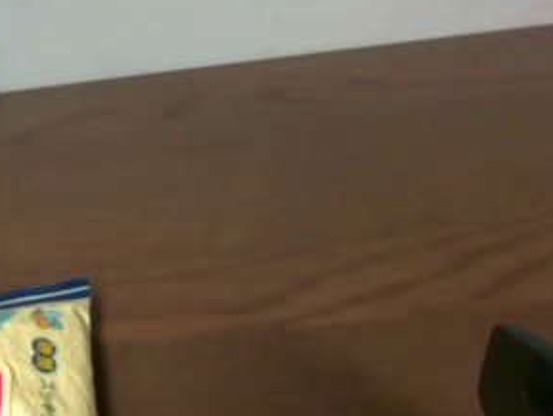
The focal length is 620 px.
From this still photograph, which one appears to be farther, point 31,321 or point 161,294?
point 161,294

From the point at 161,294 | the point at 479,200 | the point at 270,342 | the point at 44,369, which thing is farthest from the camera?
the point at 479,200

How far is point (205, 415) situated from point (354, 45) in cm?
43.5

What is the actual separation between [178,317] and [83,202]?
13.7 cm

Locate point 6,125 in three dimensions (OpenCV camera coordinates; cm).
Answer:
(-24.3, -7.4, 52.6)

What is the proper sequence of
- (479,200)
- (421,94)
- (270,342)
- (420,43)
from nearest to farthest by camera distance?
1. (270,342)
2. (479,200)
3. (421,94)
4. (420,43)

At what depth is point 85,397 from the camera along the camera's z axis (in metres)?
0.262

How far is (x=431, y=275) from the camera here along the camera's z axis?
36.3 centimetres

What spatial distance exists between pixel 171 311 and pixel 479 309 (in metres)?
0.158

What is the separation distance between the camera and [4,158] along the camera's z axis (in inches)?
18.84

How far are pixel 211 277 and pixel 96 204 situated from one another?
0.114m

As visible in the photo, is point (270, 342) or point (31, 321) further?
point (270, 342)

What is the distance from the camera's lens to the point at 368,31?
619 mm

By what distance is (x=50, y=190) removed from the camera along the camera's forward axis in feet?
1.435

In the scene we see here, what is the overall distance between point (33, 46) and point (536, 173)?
0.433 m

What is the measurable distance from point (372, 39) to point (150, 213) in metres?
0.323

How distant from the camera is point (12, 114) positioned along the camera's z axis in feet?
1.785

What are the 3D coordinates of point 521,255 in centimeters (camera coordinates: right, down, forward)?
(13.2, 2.5, 37.7)

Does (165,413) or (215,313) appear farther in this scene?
(215,313)

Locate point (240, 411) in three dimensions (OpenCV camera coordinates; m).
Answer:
(-0.018, 0.092, 0.290)

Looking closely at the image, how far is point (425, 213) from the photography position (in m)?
0.409

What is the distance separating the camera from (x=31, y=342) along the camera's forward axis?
26.8 cm

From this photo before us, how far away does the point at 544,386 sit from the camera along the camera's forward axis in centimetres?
8.8
